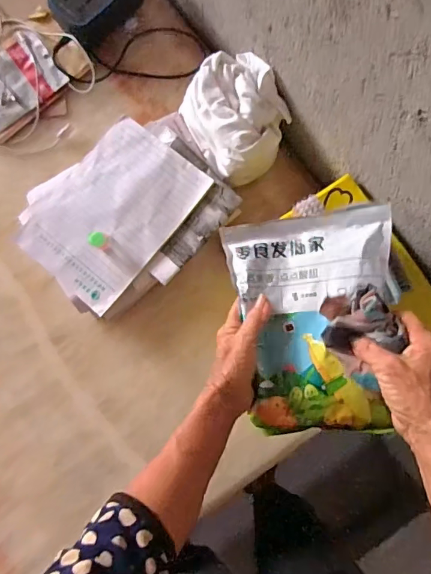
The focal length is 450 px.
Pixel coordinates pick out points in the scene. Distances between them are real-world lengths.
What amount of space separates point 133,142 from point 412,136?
40.0 cm

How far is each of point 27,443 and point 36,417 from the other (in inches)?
1.68

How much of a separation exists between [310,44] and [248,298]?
30.0 cm

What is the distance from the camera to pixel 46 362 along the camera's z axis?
69.6cm

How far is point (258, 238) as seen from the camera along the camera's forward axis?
1.628ft

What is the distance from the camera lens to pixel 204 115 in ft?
2.176

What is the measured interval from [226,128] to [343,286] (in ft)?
1.061

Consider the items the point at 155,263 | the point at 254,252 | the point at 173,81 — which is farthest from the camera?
the point at 173,81

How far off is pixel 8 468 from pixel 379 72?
73.1cm

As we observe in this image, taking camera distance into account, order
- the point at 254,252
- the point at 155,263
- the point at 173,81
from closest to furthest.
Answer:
the point at 254,252 < the point at 155,263 < the point at 173,81

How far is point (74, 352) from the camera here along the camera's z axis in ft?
2.253

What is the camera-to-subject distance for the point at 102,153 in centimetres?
68.6

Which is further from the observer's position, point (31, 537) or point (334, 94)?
point (31, 537)

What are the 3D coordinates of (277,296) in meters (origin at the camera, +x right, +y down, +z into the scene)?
(0.064, 0.009, 0.478)

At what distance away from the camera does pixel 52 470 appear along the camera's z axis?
67.9 cm

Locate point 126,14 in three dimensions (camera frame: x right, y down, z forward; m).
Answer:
(-0.146, -0.449, 0.728)

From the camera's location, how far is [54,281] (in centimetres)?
69.8

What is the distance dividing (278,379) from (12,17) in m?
0.741

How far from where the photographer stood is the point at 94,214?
673 millimetres

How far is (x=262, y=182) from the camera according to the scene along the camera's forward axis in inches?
28.45

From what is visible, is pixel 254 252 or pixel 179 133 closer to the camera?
pixel 254 252

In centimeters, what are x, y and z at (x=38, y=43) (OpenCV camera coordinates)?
(-29.6, -40.7, 73.5)

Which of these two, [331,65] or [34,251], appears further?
[34,251]
